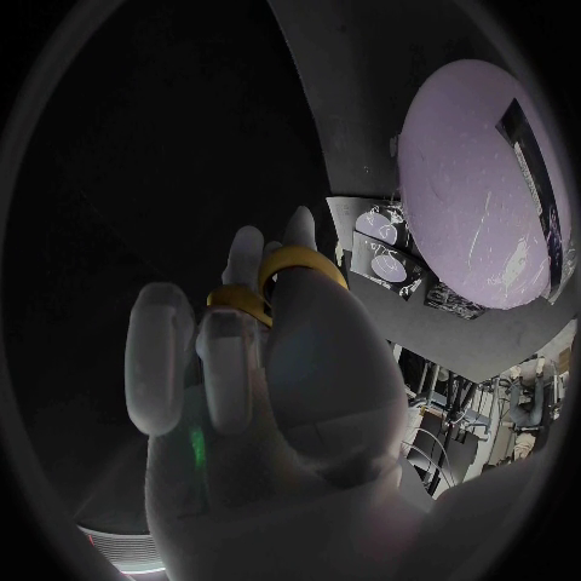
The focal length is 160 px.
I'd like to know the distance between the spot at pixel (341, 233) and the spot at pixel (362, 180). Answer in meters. 0.127 m
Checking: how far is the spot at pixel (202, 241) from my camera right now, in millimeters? 427 mm
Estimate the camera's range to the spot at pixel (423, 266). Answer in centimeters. 26.2 cm
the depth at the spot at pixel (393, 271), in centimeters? 32.7 cm
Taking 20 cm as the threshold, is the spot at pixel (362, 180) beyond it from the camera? yes
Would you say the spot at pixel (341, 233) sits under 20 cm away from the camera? no
